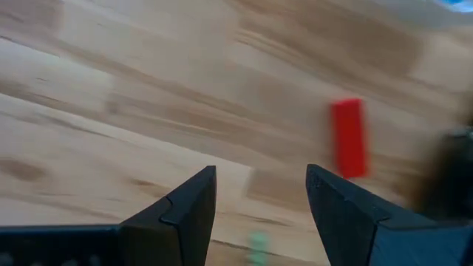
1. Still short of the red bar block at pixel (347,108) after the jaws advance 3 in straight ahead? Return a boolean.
true
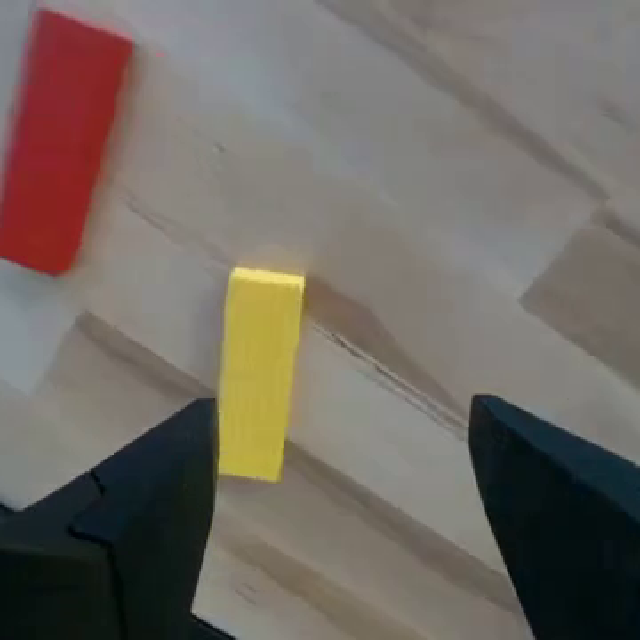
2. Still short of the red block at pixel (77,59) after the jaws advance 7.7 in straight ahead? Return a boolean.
false
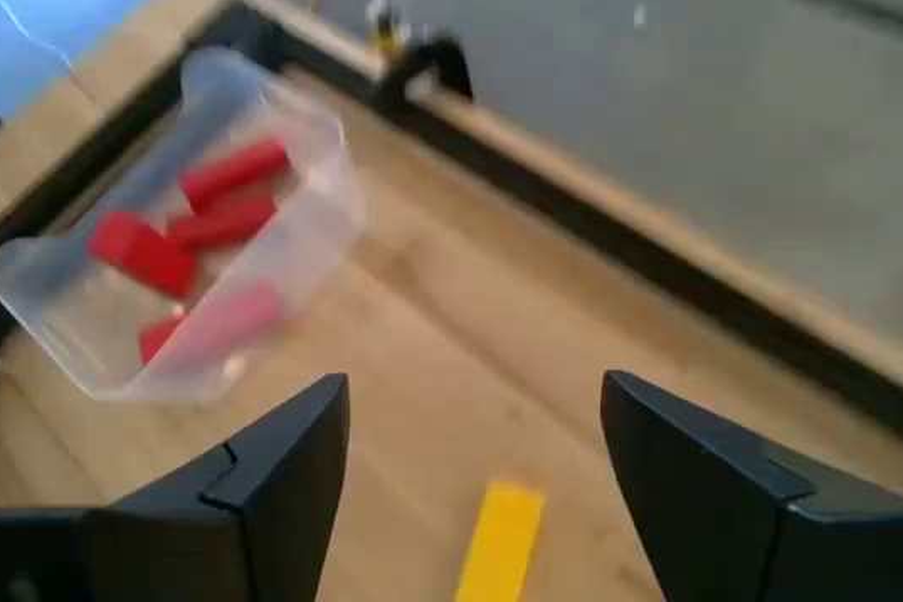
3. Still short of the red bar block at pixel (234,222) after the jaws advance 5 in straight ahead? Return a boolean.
true
